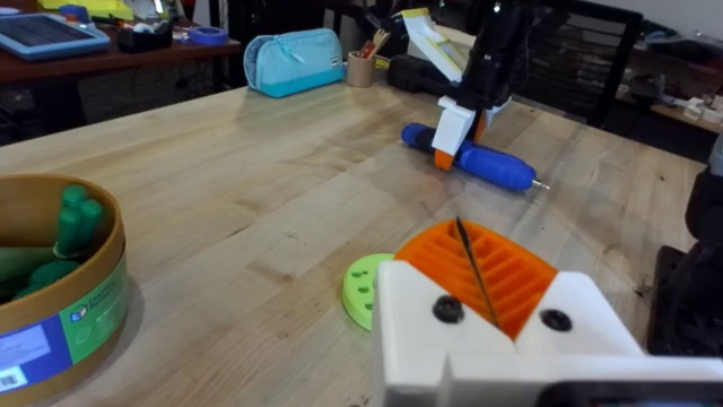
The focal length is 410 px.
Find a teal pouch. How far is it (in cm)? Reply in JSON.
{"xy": [301, 62], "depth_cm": 71.7}
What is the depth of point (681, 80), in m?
1.472
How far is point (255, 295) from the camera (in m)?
0.353
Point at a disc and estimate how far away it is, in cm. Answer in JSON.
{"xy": [364, 287], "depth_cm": 35.3}
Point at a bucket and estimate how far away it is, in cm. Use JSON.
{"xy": [78, 317], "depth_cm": 24.7}
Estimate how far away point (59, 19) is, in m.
1.068
